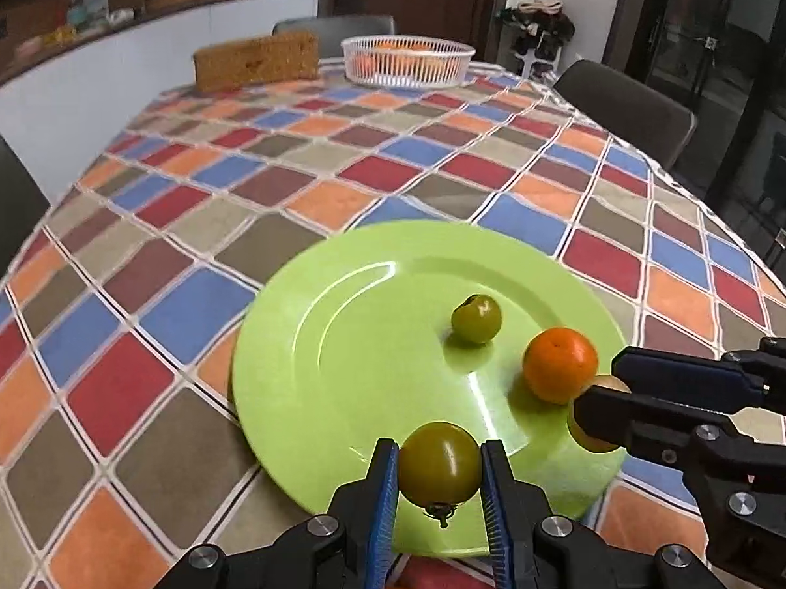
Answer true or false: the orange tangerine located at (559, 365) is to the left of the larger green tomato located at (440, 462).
False
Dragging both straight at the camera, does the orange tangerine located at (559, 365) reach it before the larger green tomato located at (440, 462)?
No
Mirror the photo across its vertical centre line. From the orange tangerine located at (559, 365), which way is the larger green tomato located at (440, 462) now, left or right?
Right
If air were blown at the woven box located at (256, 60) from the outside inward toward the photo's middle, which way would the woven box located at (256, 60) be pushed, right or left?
Right
